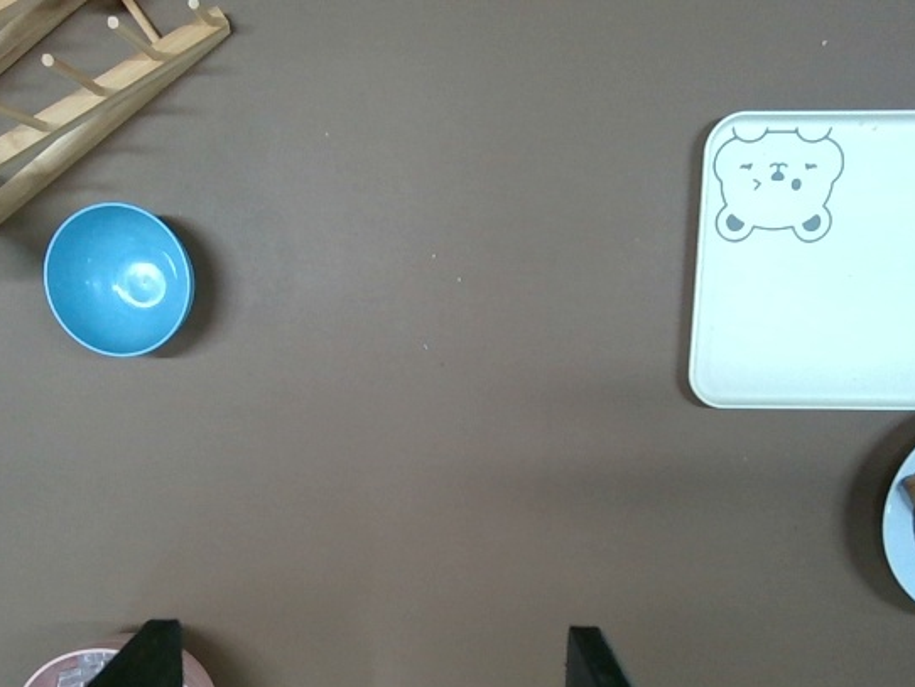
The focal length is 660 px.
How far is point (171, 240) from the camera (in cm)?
58.0
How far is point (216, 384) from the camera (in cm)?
64.4
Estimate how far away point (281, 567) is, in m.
0.671
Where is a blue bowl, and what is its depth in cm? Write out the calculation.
Location: (117, 269)
Edge pixels: (119, 203), (119, 355)
Size in pixels = 355 − 203 = 152 px
Physical size ≈ 13.6 cm
Distance from the camera = focal length × physical size ÷ size in pixels = 660 × 13.6 ÷ 152 = 59.1 cm
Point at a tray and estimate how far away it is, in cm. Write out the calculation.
Location: (822, 294)
Edge pixels: (820, 113), (820, 407)
Size in pixels = 407 − 113 = 294 px
Physical size ≈ 26.7 cm
Distance from the camera = focal length × physical size ÷ size in pixels = 660 × 26.7 ÷ 294 = 59.9 cm
